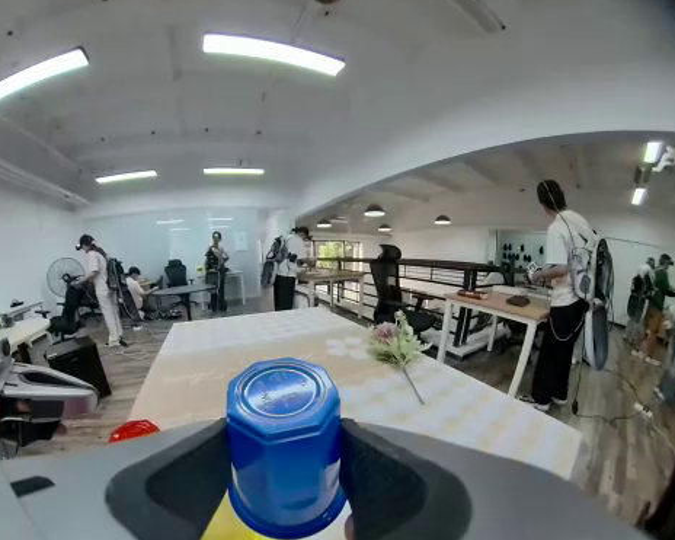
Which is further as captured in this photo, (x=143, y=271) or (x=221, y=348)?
(x=143, y=271)

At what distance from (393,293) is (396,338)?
1697mm

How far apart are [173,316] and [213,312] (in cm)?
85.4

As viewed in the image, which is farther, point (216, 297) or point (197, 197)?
point (197, 197)

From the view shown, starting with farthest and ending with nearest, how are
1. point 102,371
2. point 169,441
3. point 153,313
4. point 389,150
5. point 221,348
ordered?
point 153,313 > point 389,150 > point 102,371 > point 221,348 > point 169,441

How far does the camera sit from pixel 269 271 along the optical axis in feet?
9.425

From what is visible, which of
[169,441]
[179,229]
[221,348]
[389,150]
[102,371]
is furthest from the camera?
[179,229]

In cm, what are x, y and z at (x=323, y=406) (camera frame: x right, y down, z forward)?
(-0.4, 5.8, 8.2)

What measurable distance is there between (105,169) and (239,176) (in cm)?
293.8

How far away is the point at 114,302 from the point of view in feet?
6.714

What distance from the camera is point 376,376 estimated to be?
0.517 m

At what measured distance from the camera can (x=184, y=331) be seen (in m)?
0.751

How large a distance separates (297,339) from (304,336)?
3.8 centimetres

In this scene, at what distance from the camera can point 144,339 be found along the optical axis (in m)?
2.191

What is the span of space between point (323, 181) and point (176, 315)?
3911 mm

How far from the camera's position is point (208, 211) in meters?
4.294

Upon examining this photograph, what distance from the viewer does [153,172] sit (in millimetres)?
3120

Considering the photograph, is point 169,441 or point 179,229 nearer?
point 169,441

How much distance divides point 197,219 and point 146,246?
126.7cm

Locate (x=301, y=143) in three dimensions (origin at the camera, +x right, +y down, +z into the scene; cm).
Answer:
(-65.3, -270.8, 448.6)

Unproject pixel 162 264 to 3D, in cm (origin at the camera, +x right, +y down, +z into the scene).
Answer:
(-363.8, -27.5, 376.4)

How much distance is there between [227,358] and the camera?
0.551 m

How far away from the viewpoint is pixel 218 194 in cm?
437.9
